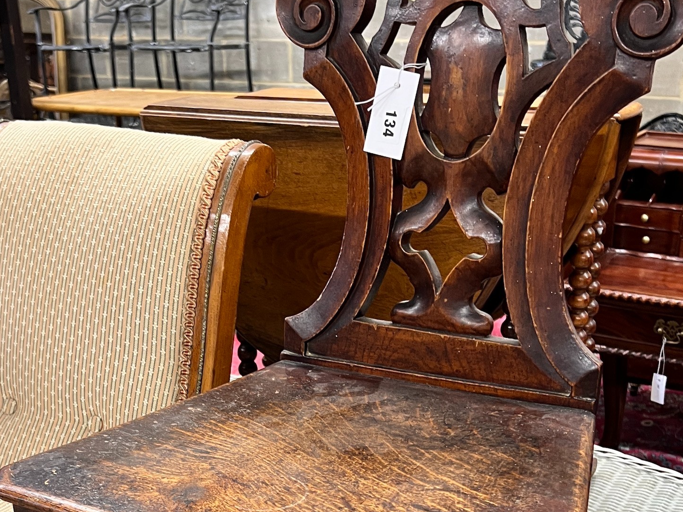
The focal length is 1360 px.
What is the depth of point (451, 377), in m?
1.280
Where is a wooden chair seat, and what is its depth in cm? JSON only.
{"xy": [345, 503], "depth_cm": 106.9}
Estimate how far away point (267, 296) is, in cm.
187.9
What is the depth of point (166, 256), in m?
1.388
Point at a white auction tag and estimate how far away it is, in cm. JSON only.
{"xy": [391, 112], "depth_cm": 126.3}
